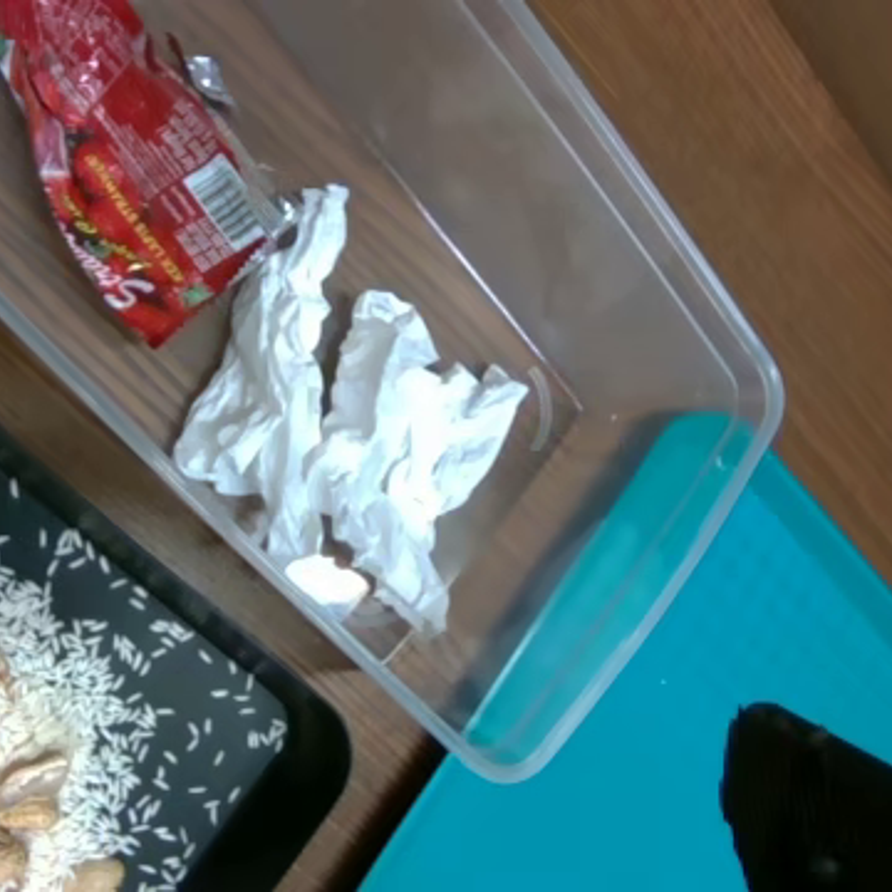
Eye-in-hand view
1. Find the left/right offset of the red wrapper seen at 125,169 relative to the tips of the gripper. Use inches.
left: 3.0in
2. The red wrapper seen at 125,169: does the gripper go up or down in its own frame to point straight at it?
up
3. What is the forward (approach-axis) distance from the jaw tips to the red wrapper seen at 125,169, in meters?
0.225m
